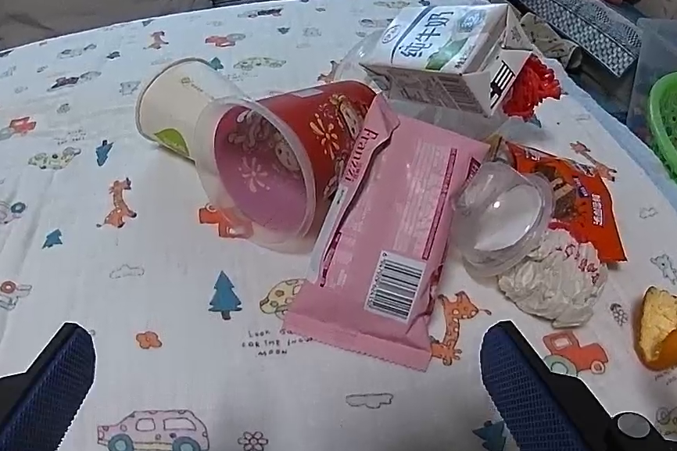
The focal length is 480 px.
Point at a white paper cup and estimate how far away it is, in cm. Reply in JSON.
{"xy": [182, 88], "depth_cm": 32.9}
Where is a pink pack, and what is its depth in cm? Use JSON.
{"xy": [369, 289], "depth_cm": 22.7}
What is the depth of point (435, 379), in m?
0.219
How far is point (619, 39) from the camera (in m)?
0.907
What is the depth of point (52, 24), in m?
1.047
